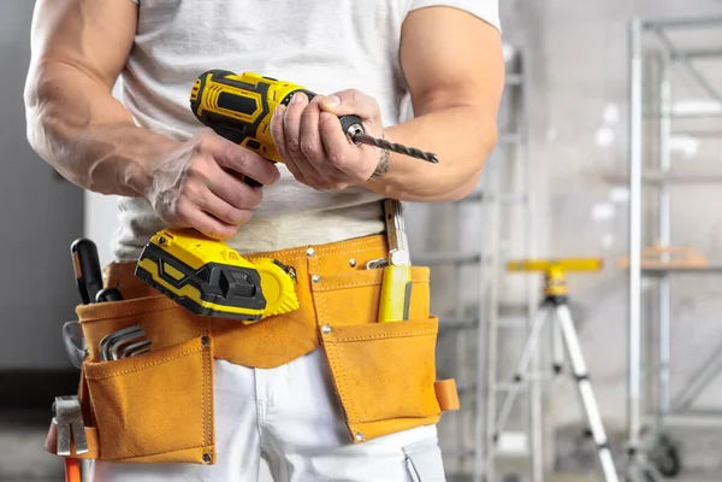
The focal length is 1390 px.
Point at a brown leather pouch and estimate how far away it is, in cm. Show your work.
Position in the image: (380, 354)
Opposite edges: (348, 274), (409, 428)
Apparent size = √((409 - 348)² + (428 - 274)²) = 166 px
Actual size ≈ 18.5 cm
Distance from the camera = focal length × actual size / apparent size = 1390 × 18.5 / 166 = 154.9 cm
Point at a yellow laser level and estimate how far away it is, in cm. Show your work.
Position in the image: (556, 271)
Opposite edges: (508, 270), (601, 268)
Apparent size = √((601 - 508)² + (270 - 268)²) = 93 px
Actual size ≈ 30.6 cm
Distance from the camera = focal length × actual size / apparent size = 1390 × 30.6 / 93 = 457.4 cm
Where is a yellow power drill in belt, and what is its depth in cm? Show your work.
Position in the image: (211, 258)
Opposite edges: (203, 313), (273, 80)
Apparent size = √((273 - 203)² + (313 - 80)²) = 243 px
Actual size ≈ 25.7 cm
Distance from the camera = focal length × actual size / apparent size = 1390 × 25.7 / 243 = 147.0 cm
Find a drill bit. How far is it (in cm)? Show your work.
Position in the image: (395, 147)
Opposite edges: (351, 136), (438, 159)
Apparent size = √((438 - 351)² + (159 - 136)²) = 90 px
Actual size ≈ 8.6 cm
Distance from the camera = focal length × actual size / apparent size = 1390 × 8.6 / 90 = 132.8 cm
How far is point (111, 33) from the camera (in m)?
1.650
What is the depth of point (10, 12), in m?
5.005
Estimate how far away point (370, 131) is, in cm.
135.1
